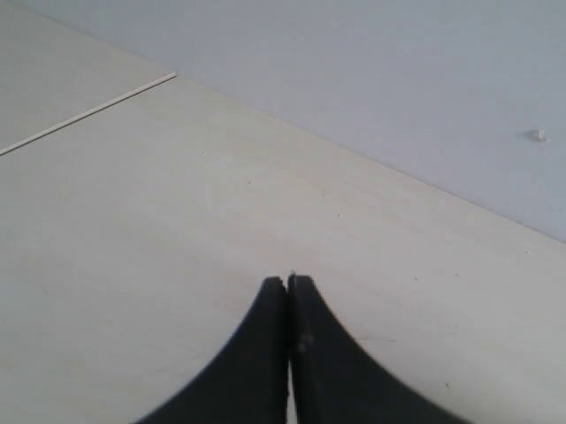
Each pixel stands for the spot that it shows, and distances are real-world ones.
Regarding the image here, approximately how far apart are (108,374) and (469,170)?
53.2 cm

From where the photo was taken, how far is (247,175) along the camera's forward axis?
0.526 m

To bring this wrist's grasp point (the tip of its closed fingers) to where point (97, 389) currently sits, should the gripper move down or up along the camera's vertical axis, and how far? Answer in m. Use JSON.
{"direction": "down", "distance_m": 0.091}

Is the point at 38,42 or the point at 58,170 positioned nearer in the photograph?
the point at 58,170

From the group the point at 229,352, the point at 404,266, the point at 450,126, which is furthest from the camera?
the point at 450,126

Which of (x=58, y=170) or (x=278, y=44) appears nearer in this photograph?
(x=58, y=170)

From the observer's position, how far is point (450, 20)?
1.746 feet

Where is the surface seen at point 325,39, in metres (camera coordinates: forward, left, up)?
(0.596, -0.061, 0.209)

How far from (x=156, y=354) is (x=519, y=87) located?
0.514 meters

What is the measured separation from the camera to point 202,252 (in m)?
0.397

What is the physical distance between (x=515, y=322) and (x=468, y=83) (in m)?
0.296

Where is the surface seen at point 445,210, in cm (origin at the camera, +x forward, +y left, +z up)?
(60.7, -22.7, -2.6)

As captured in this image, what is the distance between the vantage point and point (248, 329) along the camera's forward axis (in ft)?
0.286

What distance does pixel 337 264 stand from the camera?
17.32 inches

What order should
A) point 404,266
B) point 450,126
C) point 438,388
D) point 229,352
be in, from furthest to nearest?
point 450,126
point 404,266
point 438,388
point 229,352

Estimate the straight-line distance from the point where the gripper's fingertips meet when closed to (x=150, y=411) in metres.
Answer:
0.203

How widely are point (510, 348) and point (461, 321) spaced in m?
0.049

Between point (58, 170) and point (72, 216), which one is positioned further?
point (58, 170)

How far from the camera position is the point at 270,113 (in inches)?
27.10

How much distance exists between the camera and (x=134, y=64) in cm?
69.4

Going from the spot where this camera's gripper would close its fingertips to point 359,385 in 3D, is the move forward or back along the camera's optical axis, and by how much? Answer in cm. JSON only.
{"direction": "back", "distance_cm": 5.2}

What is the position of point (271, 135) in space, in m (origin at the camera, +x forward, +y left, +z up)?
(0.636, 0.014, 0.083)

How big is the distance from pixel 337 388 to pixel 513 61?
0.571 meters

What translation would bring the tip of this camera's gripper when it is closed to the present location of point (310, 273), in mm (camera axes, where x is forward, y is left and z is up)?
(297, -27, -46)

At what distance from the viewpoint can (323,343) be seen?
82 mm

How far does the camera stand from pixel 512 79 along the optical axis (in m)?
0.544

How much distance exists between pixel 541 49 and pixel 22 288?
58.0 centimetres
